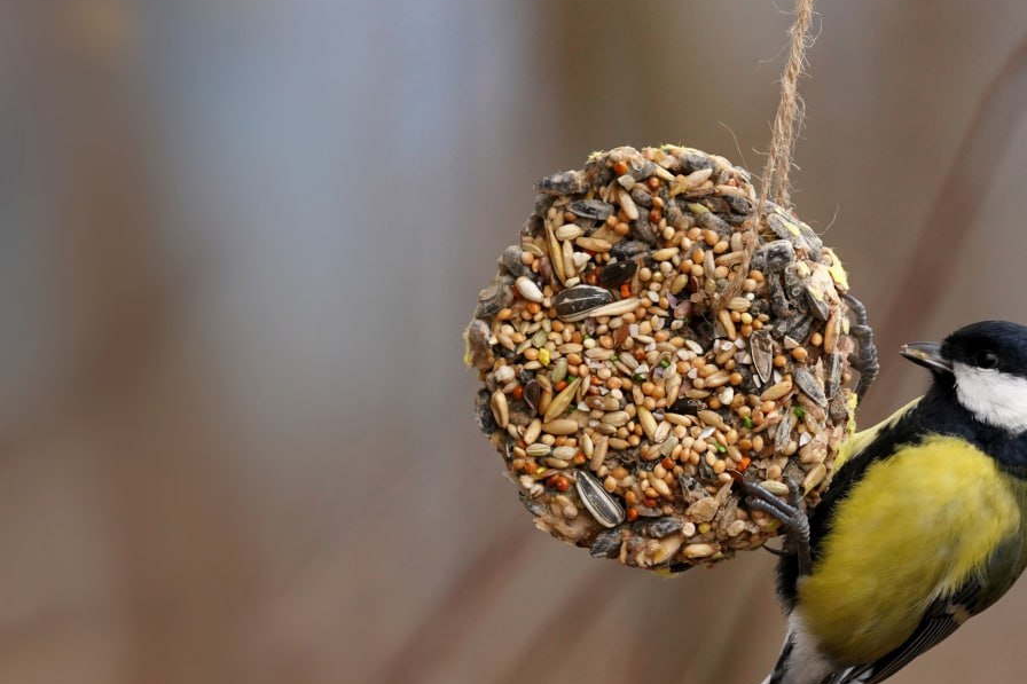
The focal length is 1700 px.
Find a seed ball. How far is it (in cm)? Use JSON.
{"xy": [664, 358], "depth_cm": 31.6}
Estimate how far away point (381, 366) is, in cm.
46.8
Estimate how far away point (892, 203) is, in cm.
48.8
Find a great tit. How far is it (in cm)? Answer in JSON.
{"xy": [907, 534], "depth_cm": 36.7}
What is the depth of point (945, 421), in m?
0.373
